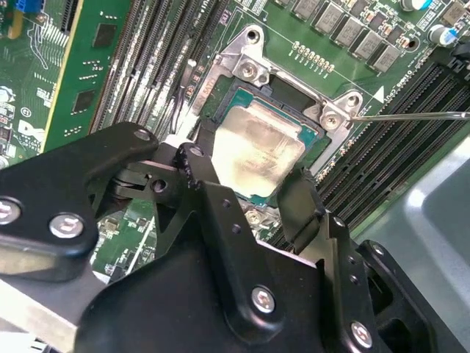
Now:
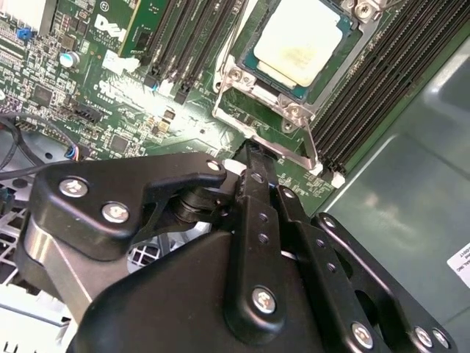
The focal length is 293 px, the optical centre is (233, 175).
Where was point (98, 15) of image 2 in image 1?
[21, 121]
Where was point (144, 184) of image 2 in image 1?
on the gripper
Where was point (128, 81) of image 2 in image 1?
hidden
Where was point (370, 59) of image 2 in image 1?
[341, 168]
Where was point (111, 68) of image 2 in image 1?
hidden
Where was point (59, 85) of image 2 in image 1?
out of view
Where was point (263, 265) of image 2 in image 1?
on the gripper
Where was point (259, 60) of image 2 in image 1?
hidden
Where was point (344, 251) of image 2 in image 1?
on the gripper
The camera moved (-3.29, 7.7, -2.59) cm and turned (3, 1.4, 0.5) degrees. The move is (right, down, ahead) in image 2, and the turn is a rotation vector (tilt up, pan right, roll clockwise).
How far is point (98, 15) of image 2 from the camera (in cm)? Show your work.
Same point in image 1: (21, 121)
Lens distortion: small
With the camera's turn undone = (21, 121) rotated by (-3, -1.4, -0.5) degrees = (11, 138)
Disparity in y = 138 - 15 = 123 px
Pixels from centre = 138 - 175 = -37 px
Depth = (focal length * move down - pixels from centre * move ahead) / disparity = (293 * 7.7 - (-37) * (-2.59)) / 123 = (2256.1 - 95.83) / 123 = 2160.27 / 123 = 17.6 cm
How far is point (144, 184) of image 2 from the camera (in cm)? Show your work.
Same point in image 1: it moves with the camera, so can't triangulate
Estimated depth ~ 8.4 cm
